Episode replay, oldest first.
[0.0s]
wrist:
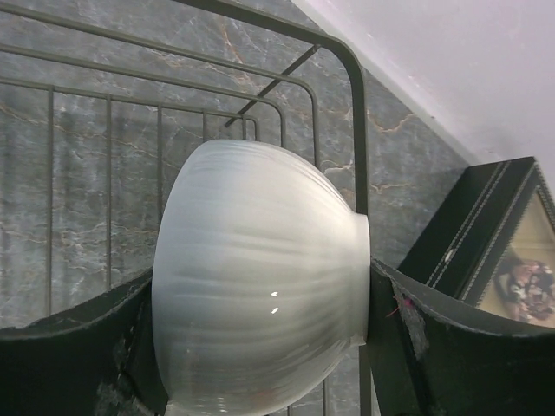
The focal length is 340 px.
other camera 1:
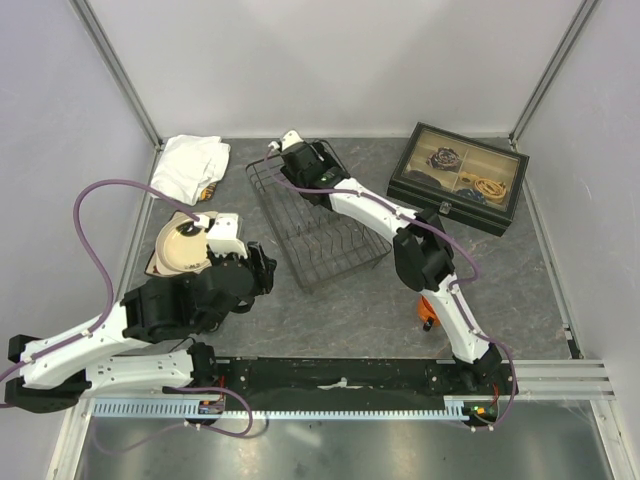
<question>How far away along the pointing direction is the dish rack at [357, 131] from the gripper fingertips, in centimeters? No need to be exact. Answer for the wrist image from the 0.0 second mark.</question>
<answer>8 centimeters</answer>
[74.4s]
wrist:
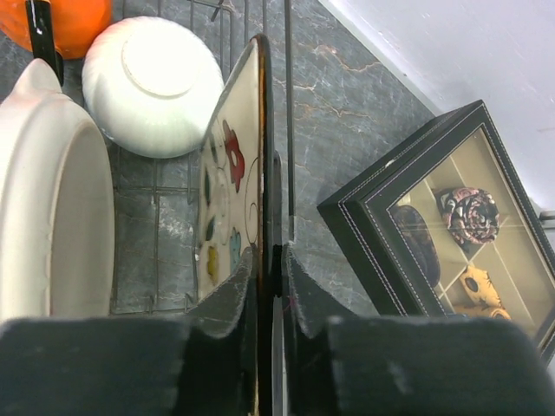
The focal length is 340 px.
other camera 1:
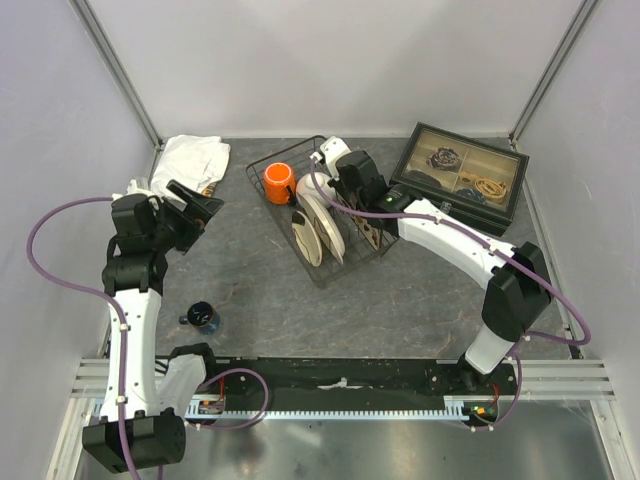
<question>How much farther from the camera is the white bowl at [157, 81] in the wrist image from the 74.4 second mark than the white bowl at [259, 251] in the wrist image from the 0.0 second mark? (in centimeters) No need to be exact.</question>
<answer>14 centimeters</answer>
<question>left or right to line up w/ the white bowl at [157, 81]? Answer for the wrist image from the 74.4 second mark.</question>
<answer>left</answer>
